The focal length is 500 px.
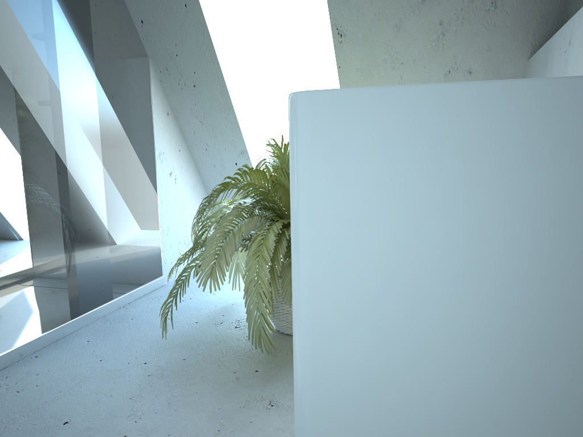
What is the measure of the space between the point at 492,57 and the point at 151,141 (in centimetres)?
190

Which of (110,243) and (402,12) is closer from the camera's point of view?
(402,12)

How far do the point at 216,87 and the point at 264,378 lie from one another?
1.78m

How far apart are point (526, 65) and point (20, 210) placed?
239cm

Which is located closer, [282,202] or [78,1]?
[282,202]

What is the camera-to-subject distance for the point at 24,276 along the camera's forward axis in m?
2.10

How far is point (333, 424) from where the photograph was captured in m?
0.19

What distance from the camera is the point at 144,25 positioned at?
2777 mm

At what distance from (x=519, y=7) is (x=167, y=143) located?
2045 mm

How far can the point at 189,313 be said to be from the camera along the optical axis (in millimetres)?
2606

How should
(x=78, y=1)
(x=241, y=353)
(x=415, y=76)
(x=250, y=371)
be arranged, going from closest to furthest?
(x=250, y=371) → (x=241, y=353) → (x=78, y=1) → (x=415, y=76)

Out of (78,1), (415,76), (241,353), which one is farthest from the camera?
(415,76)

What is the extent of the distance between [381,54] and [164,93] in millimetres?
1332

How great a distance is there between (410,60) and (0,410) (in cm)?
231

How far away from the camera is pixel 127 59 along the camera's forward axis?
272cm

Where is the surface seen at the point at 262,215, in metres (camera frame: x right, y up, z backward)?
(-0.13, 0.01, -2.16)

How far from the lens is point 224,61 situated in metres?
2.90

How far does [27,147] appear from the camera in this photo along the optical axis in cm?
210

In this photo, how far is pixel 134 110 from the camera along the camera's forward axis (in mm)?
2794

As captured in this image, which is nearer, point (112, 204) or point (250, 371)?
point (250, 371)

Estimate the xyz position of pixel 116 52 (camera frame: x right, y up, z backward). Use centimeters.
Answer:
(-91, 87, -263)

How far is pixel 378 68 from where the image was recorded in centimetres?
264

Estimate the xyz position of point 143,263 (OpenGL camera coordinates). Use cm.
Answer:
(-86, -26, -291)
